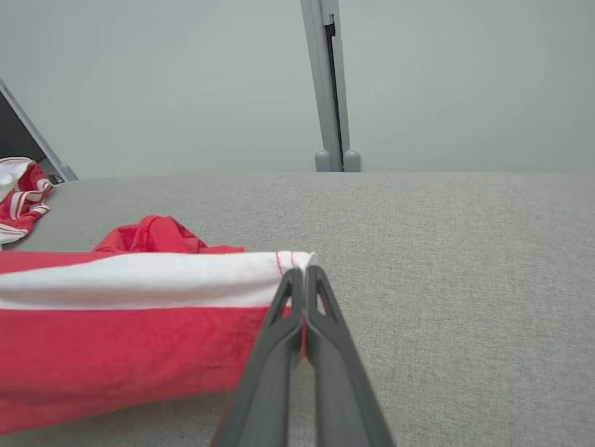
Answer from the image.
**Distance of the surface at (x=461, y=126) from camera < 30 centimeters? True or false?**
False.

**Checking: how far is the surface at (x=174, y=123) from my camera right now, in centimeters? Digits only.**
85.1

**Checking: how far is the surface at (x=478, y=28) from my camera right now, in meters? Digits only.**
0.524

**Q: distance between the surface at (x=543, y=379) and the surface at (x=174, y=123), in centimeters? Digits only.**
90.8

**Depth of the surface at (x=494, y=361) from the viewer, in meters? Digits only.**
0.183

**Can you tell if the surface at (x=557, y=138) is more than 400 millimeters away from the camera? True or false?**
True.

